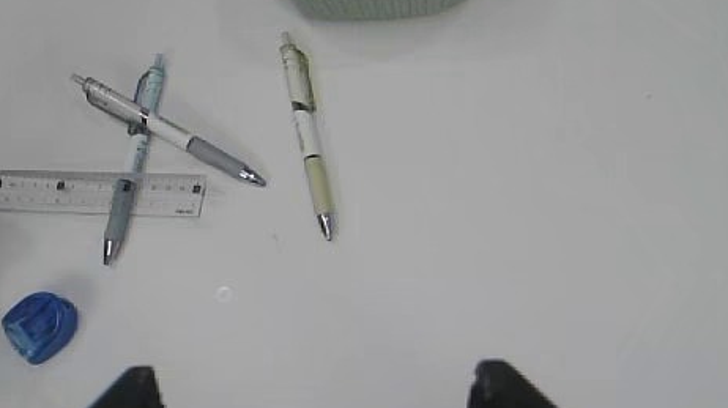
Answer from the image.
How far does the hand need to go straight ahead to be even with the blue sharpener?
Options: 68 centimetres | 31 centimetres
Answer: 31 centimetres
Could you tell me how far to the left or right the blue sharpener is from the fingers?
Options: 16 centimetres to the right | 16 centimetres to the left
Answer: 16 centimetres to the left
